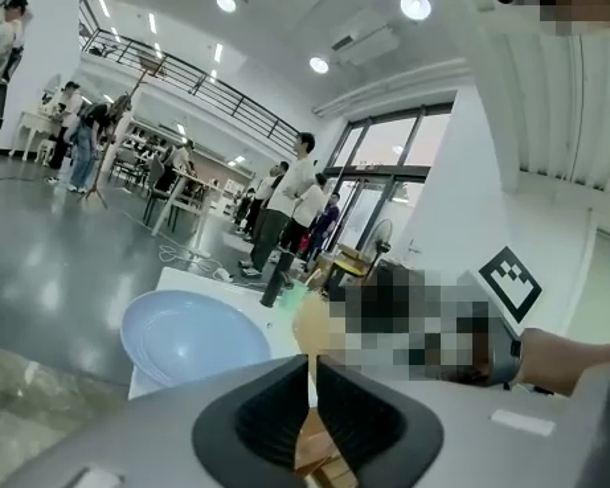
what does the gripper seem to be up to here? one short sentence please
it seems to be handling or reaching for something at a small white table, though the exact task isn't clear.

The spot at pixel [130, 316] or the plate seen at [188, 339]: which one is nearer the camera?
The spot at pixel [130, 316]

the depth at the spot at pixel [143, 237]? [m]
Approx. 1.67 metres

the spot at pixel [275, 159] further from lens than the spot at pixel [208, 310]
Yep

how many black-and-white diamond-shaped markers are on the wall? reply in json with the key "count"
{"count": 1}

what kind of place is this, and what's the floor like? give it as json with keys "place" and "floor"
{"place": "large indoor hall with an upper railing", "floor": "shiny grey"}

